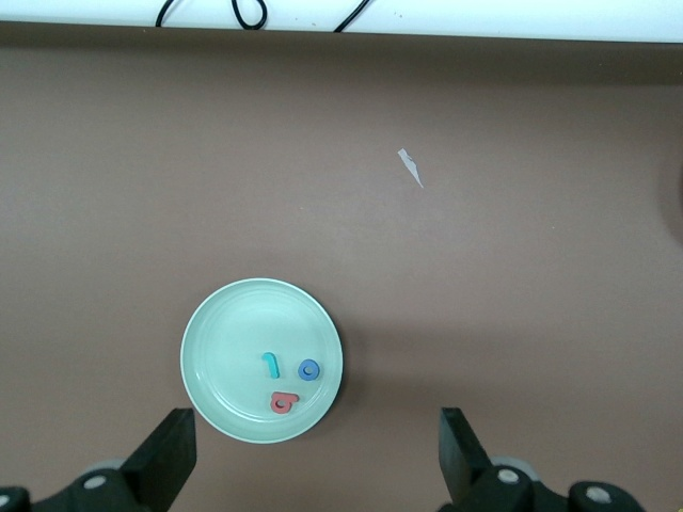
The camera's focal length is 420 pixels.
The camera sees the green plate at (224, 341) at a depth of 51.9 cm.
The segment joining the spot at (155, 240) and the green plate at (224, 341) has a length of 16.0 cm.
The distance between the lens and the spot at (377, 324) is 50.7 cm.
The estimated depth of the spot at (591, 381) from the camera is 48.3 cm.
